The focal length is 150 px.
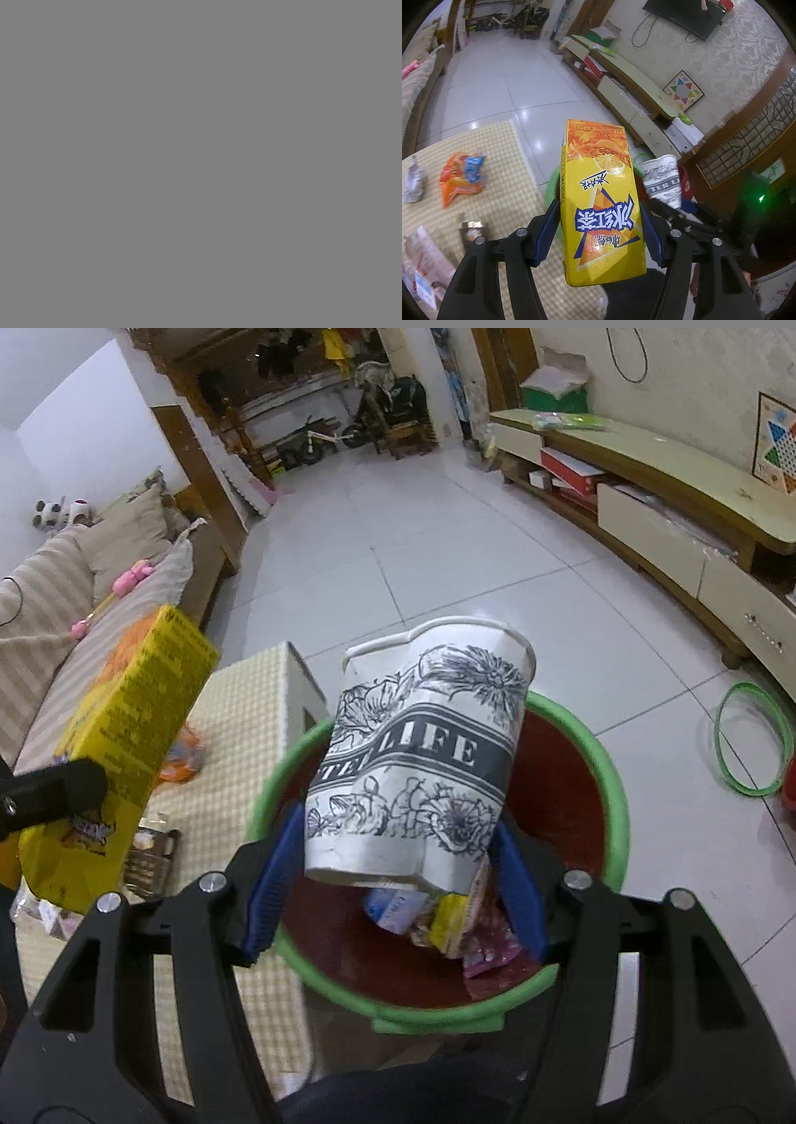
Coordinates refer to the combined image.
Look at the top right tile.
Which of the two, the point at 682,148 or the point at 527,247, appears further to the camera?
the point at 682,148

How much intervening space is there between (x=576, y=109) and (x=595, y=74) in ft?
1.390

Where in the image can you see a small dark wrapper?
[473, 231]

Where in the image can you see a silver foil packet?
(414, 182)

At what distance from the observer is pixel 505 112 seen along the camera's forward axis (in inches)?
33.12

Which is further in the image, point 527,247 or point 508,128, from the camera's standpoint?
point 508,128

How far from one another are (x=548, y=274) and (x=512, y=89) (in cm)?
128.9

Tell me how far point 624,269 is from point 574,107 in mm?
1216

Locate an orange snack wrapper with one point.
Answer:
(461, 180)

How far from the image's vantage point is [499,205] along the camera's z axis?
0.710ft

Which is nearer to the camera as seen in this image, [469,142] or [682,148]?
[469,142]

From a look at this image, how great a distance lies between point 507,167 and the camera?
0.258m

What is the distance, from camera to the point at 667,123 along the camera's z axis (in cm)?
102.2

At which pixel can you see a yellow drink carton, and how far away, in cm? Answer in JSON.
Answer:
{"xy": [599, 197], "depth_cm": 10.7}

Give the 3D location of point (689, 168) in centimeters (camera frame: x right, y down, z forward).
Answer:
(82.5, 2.6, 120.1)

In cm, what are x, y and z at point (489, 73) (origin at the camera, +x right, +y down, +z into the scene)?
(-106.4, -90.5, 97.7)

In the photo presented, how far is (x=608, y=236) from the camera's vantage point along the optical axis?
0.096 m

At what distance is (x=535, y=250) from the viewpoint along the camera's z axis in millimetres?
65

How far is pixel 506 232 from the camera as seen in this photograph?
0.652ft

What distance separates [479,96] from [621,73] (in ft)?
3.733

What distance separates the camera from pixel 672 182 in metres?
0.193
